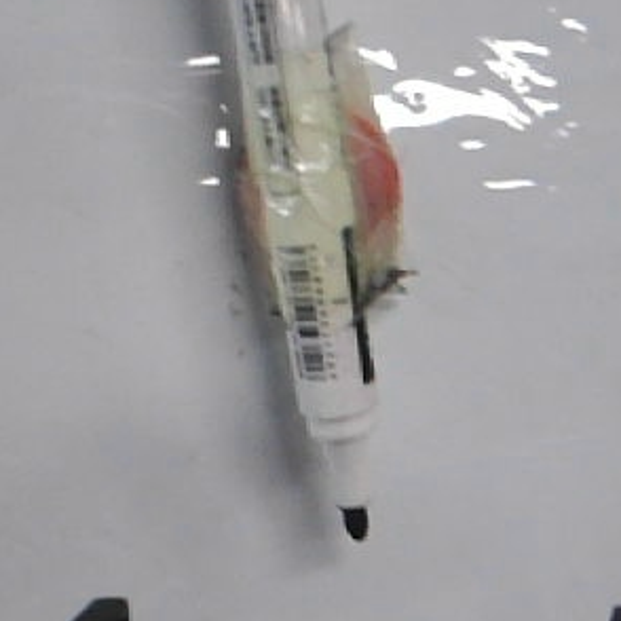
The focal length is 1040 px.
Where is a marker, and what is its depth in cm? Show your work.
Location: (300, 195)
Edges: (259, 233), (355, 217)
Apparent size = √((355 − 259)² + (233 − 217)²) = 97 px
Actual size ≈ 1.7 cm
Depth = focal length × actual size / apparent size = 1040 × 1.7 / 97 = 18.2 cm
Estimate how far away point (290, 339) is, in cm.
18.4
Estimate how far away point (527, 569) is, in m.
0.225
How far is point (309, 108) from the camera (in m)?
0.173
